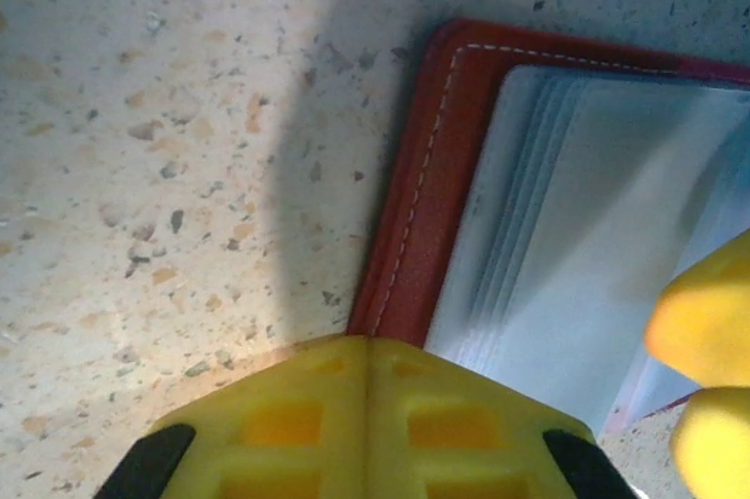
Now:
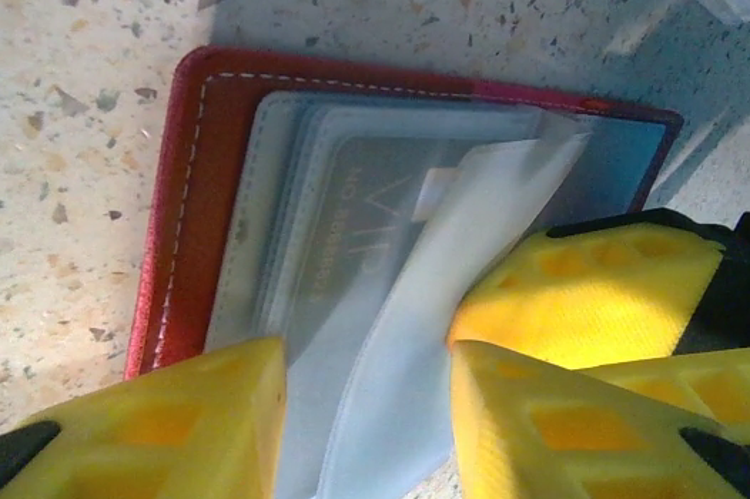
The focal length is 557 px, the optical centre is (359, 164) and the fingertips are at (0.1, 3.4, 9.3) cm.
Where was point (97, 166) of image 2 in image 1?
[351, 125]
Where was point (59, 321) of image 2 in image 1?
[300, 281]
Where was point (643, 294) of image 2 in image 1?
out of view
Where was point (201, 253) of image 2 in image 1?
[436, 223]
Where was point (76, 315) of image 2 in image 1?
[313, 277]
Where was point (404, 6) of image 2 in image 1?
out of view
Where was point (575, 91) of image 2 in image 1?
out of view
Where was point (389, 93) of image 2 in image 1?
[609, 68]
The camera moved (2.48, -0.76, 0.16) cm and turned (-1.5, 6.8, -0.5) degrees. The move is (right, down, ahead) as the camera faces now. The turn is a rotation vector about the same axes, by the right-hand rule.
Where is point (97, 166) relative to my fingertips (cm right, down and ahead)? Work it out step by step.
Match in image 1: (351, 125)
Lens distortion: small
Without the rotation = (351, 125) rotated by (1.5, -6.8, 0.5) degrees = (285, 110)
Shift in x = 285 - 97 = 188 px
Pixels from centre = 285 - 359 = -74 px
Depth = (focal length * move right - pixels from centre * move ahead) / shift = (557 * 2.48 - (-74) * 0.16) / 188 = (1381.36 - (-11.84)) / 188 = 1393.2 / 188 = 7.4 cm
Right of the camera = (x - centre x) * depth / focal length = (97 - 359) * 7.4 / 557 = -3.5 cm
Down from the camera = (y - centre y) * depth / focal length = (166 - 164) * 7.4 / 557 = 0.0 cm
From the fingertips = (right, down, depth) - fingertips = (-3.5, 0.0, 7.4) - (0.1, 3.4, 9.3) = (-3.6, -3.4, -1.9) cm
Between the fingers? no
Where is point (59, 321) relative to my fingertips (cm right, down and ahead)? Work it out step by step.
Match in image 1: (300, 281)
Lens distortion: small
Without the rotation = (300, 281) rotated by (1.5, -6.8, 0.5) degrees = (231, 267)
Shift in x = 231 - 59 = 172 px
Pixels from centre = 231 - 359 = -128 px
Depth = (focal length * move right - pixels from centre * move ahead) / shift = (557 * 2.48 - (-128) * 0.16) / 172 = (1381.36 - (-20.48)) / 172 = 1401.84 / 172 = 8.2 cm
Right of the camera = (x - centre x) * depth / focal length = (59 - 359) * 8.2 / 557 = -4.4 cm
Down from the camera = (y - centre y) * depth / focal length = (321 - 164) * 8.2 / 557 = 2.3 cm
From the fingertips = (right, down, depth) - fingertips = (-4.4, 2.3, 8.2) - (0.1, 3.4, 9.3) = (-4.5, -1.1, -1.1) cm
Between the fingers? maybe
